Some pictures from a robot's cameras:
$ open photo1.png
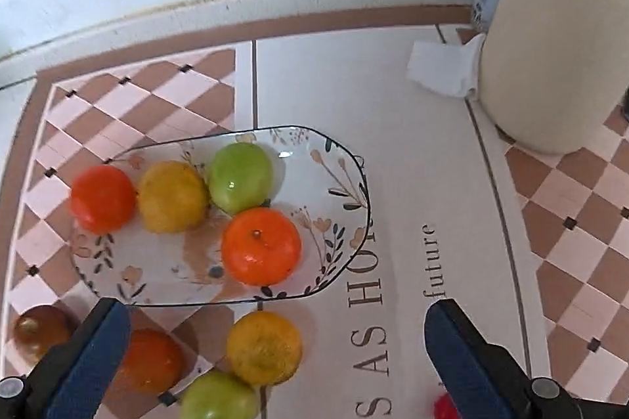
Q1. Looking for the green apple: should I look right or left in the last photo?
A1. left

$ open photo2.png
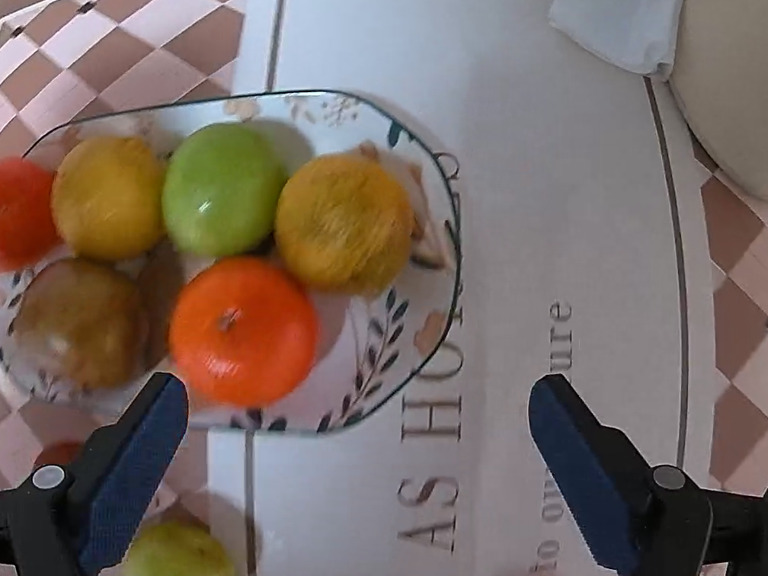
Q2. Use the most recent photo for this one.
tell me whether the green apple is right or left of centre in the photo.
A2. left

